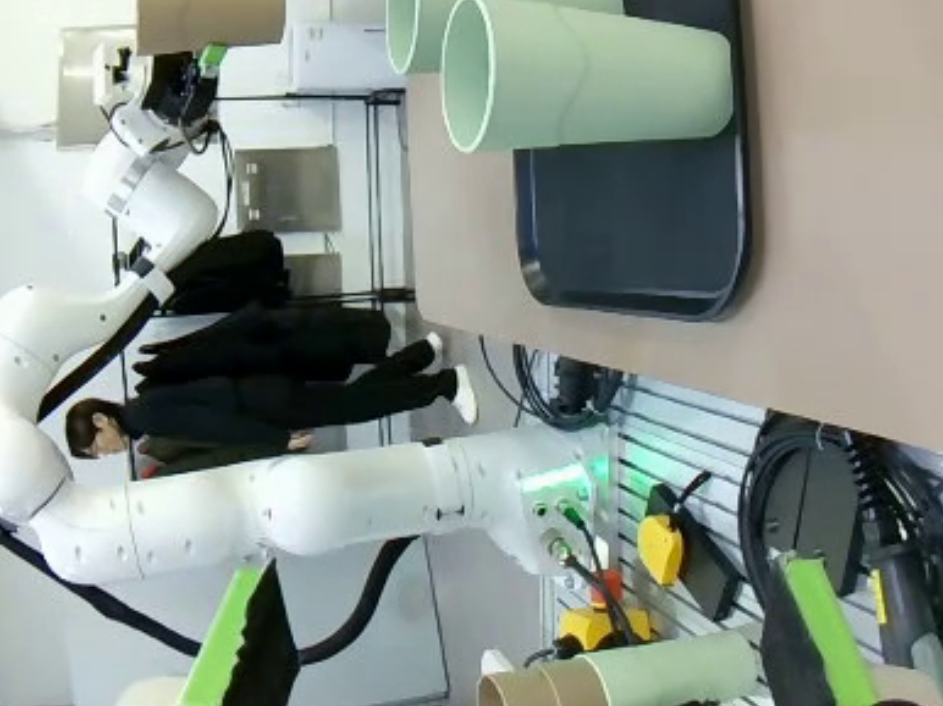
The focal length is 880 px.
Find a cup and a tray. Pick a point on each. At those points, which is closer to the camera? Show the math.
Cup: at (536, 76), depth ≈ 43.9 cm
Tray: at (629, 225), depth ≈ 63.5 cm
Depths: 43.9 < 63.5
Closer to the camera: cup
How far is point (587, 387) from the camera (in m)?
1.001
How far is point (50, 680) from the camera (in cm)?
385.7
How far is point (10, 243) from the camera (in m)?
3.653
